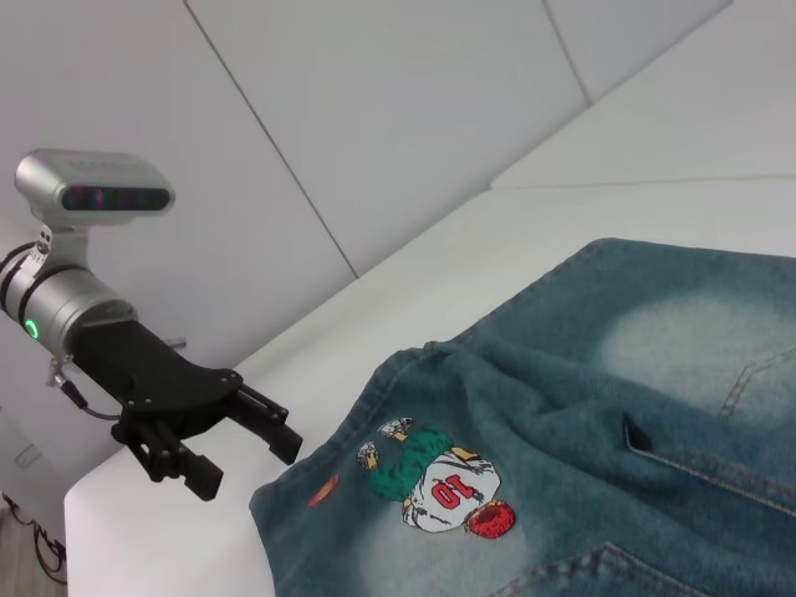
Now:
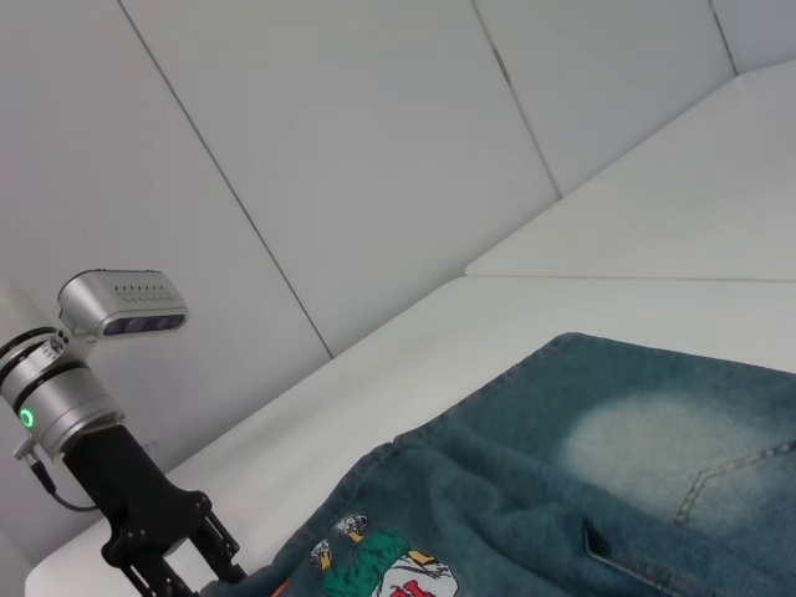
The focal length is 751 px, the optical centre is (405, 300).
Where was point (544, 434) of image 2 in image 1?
[578, 339]
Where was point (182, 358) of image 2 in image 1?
[208, 279]
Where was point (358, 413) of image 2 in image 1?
[387, 328]
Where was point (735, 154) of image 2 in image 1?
[776, 50]
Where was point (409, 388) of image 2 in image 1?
[438, 302]
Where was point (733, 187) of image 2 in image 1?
[775, 83]
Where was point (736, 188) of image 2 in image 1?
[779, 84]
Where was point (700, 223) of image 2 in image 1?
[741, 121]
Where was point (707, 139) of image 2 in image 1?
[745, 37]
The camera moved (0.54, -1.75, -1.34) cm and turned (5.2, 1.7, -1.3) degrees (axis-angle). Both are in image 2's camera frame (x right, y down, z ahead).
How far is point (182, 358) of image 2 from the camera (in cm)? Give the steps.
Same point in image 1: (208, 279)
Lens distortion: small
With the camera's turn undone = (208, 279) rotated by (-5.2, -1.7, 1.3) degrees = (183, 343)
Parallax in y = 343 - 358 = -15 px
Pixels from centre = 343 - 300 = 43 px
Depth = (focal length × move down - pixels from centre × move ahead) / parallax = (751 × (-1.75) - 43 × (-1.34)) / (-15) = (-1314.25 - (-57.62)) / (-15) = -1256.63 / (-15) = 83.8 cm
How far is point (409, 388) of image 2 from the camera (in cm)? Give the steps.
Same point in image 1: (438, 302)
Lens distortion: small
With the camera's turn undone = (438, 302) rotated by (-5.2, -1.7, 1.3) degrees = (415, 371)
Parallax in y = 371 - 388 = -17 px
Pixels from centre = 371 - 300 = 71 px
Depth = (focal length × move down - pixels from centre × move ahead) / parallax = (751 × (-1.75) - 71 × (-1.34)) / (-17) = (-1314.25 - (-95.14)) / (-17) = -1219.11 / (-17) = 71.7 cm
